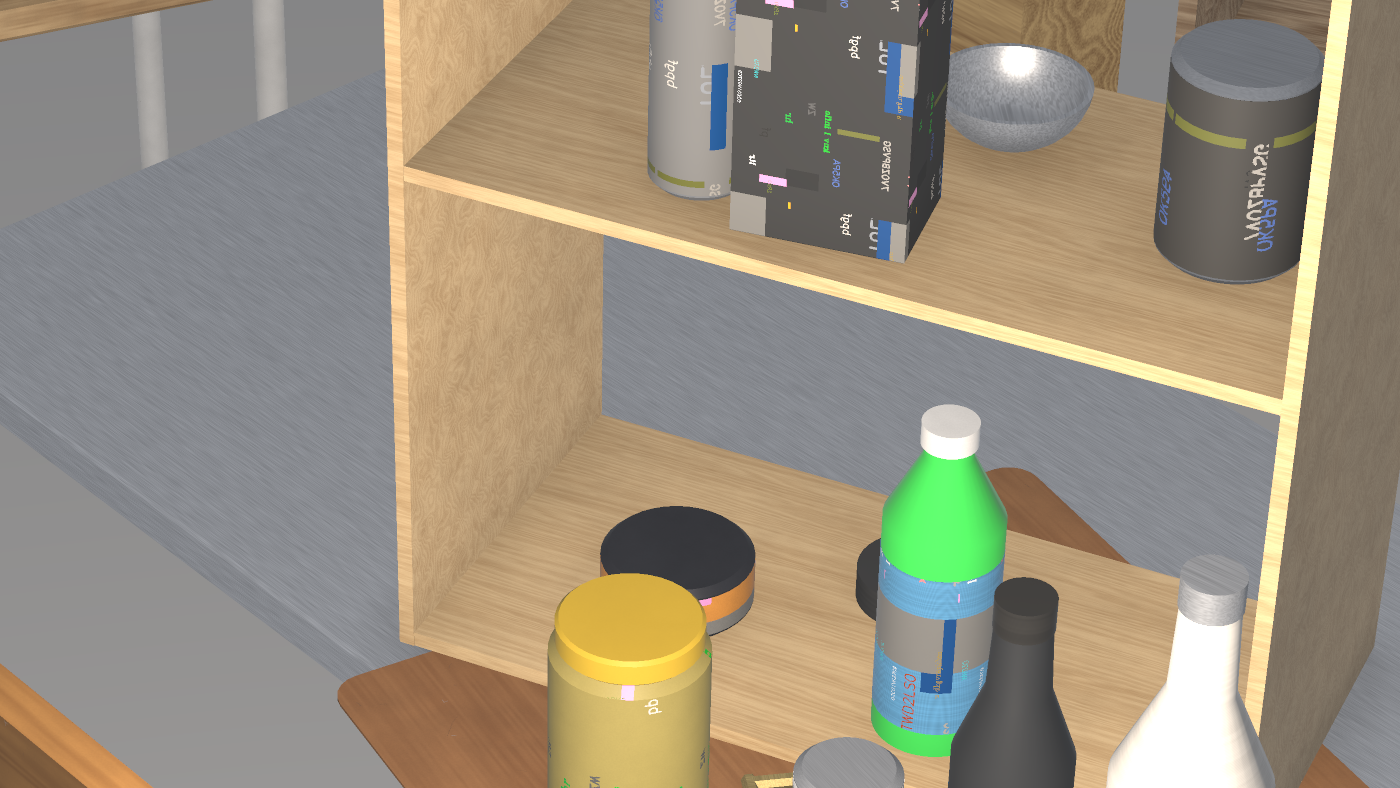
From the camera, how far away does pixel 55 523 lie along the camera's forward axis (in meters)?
3.71

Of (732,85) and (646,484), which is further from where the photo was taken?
(646,484)

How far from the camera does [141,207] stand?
2.60m

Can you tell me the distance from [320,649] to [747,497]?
26.3 cm

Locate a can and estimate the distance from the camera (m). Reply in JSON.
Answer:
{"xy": [1237, 150], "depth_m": 1.942}

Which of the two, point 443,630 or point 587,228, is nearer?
point 587,228

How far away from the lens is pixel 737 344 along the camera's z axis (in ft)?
8.17

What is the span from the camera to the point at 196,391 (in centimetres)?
243.5

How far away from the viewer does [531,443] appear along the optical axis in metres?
2.32

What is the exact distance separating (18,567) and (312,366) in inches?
49.71

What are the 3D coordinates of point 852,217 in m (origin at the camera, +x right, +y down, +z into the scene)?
(0.074, -0.086, 1.992)

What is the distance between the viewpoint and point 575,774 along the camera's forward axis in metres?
2.04

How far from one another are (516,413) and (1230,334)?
48.8cm

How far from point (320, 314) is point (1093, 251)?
2.142ft

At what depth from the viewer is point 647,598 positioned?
2.04m

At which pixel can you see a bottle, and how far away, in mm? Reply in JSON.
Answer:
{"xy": [936, 587], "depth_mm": 2090}

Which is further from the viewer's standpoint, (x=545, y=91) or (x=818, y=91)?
(x=545, y=91)

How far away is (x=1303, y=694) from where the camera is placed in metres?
2.10

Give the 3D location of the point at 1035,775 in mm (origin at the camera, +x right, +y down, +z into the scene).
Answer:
(158, 179, 1930)
